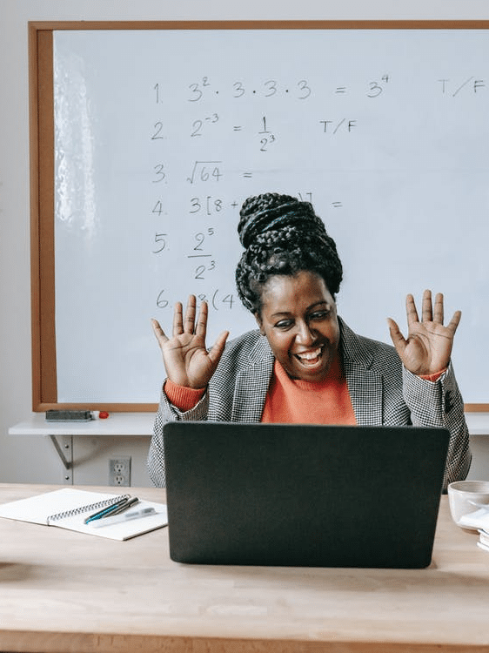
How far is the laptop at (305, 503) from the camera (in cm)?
99.5
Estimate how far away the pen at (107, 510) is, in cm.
132.9
